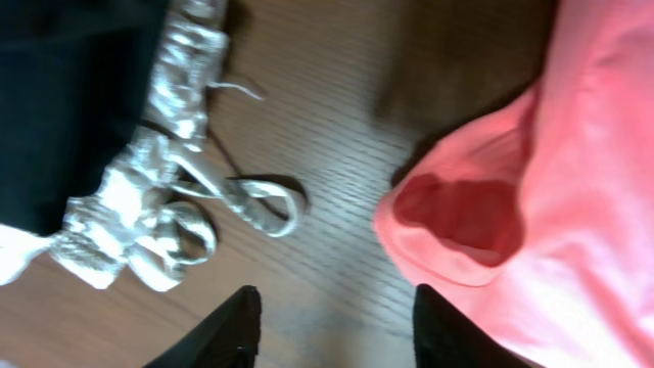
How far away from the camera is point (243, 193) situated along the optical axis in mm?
182

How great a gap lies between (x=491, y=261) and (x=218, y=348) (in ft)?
0.422

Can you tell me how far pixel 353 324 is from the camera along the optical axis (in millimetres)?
202

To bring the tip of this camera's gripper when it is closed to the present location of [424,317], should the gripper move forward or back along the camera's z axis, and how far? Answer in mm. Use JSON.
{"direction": "back", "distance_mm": 18}

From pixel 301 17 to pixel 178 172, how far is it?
0.102 m

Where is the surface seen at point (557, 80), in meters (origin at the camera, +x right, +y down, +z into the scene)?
(0.088, -0.040, 0.128)

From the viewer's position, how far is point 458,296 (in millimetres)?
165

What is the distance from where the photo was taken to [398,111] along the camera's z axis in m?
0.151

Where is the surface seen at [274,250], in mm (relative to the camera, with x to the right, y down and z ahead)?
(-33, 40, 198)

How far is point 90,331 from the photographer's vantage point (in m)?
0.284

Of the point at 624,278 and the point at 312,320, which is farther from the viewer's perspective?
the point at 312,320

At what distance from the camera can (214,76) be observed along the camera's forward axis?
156 mm

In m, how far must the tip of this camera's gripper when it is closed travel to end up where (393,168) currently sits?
0.084

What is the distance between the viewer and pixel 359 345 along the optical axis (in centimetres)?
20.7

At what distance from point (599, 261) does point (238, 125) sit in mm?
182

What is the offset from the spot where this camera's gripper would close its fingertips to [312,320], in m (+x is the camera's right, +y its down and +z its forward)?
(-0.010, 0.053, 0.115)

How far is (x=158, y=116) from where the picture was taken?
0.475ft

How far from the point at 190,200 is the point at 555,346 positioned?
21.2cm

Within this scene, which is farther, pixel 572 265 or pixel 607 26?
pixel 572 265

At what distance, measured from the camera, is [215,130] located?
0.590 feet

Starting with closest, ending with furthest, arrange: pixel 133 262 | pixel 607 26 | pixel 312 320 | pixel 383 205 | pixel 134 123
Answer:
1. pixel 607 26
2. pixel 134 123
3. pixel 383 205
4. pixel 133 262
5. pixel 312 320

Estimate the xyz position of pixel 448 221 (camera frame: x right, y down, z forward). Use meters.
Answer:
(0.057, 0.018, 0.160)

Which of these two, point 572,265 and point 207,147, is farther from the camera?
point 207,147

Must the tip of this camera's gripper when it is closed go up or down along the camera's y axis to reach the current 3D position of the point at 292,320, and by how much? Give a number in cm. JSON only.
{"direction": "down", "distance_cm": 5.4}

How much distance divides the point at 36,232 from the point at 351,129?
133mm

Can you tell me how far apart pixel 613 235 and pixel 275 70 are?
16.8 cm

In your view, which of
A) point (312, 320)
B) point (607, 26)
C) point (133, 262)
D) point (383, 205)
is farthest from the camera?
point (312, 320)
